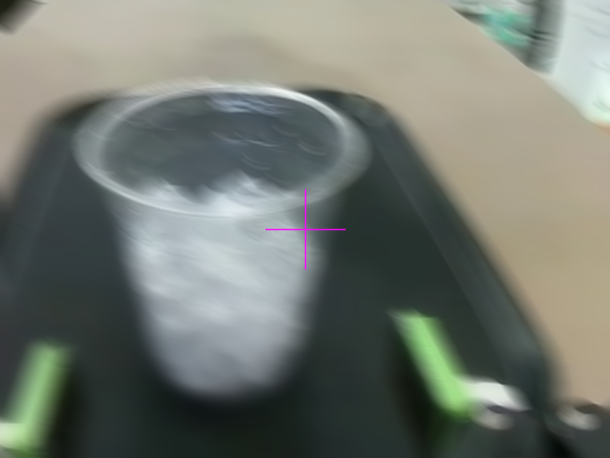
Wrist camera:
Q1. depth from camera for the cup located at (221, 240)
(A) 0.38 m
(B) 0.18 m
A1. B

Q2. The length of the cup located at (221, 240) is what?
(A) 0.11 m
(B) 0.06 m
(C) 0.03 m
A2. A

